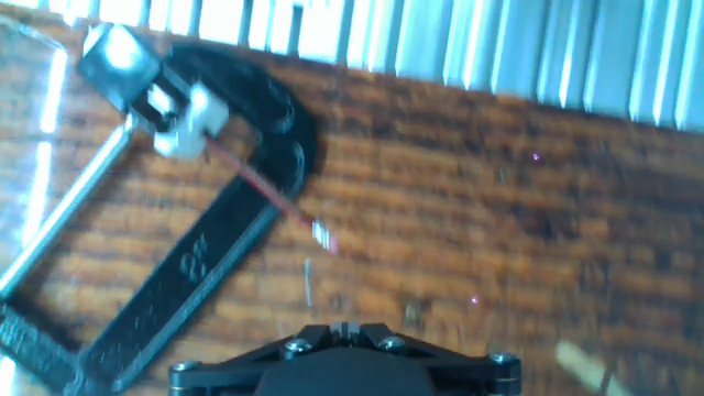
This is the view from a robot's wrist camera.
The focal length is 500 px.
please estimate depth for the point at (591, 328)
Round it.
0.41 m.
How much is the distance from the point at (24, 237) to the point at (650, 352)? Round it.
0.51 m.
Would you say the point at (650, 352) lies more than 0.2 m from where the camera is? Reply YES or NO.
YES.
